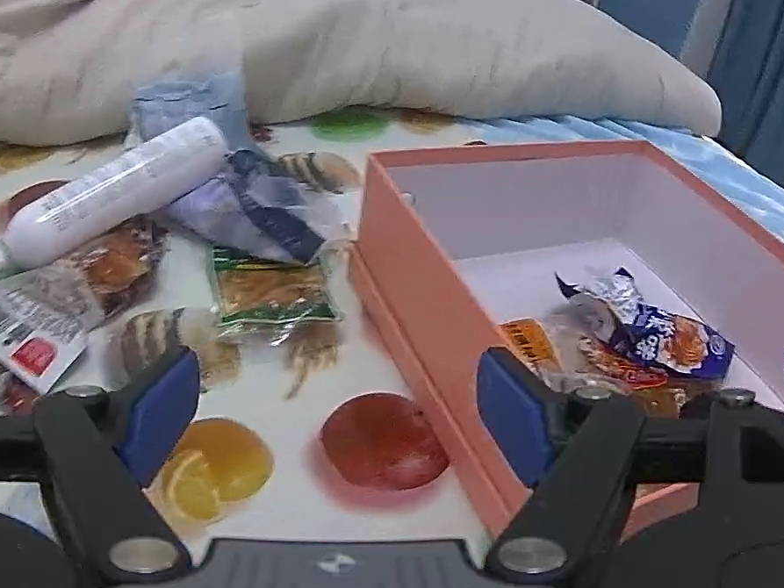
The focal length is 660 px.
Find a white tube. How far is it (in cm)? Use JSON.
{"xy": [176, 161], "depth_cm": 54.9}
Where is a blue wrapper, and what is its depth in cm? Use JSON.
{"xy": [655, 339], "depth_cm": 46.9}
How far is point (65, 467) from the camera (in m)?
0.076
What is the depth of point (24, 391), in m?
0.393
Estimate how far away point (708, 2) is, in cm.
203.4
